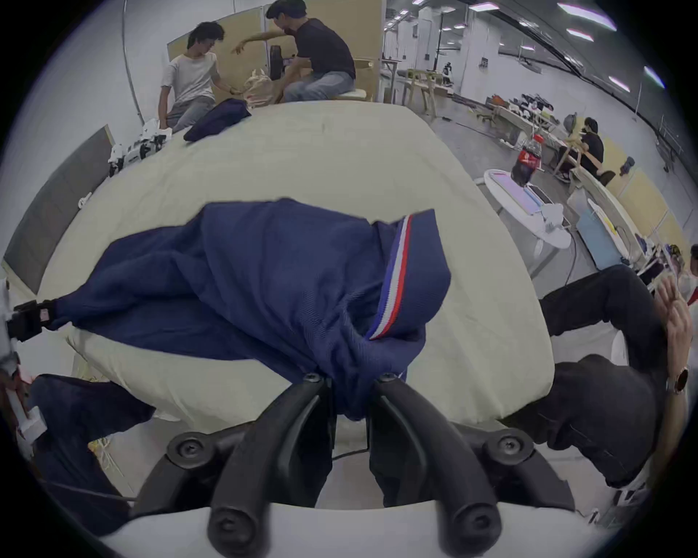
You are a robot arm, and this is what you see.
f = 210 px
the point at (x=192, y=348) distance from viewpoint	0.173 m
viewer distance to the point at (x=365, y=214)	0.276 m
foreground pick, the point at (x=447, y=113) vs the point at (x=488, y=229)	the point at (x=488, y=229)
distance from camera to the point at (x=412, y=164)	0.372 m
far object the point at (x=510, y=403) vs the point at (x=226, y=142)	the point at (x=226, y=142)
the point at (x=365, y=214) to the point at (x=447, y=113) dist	3.944 m
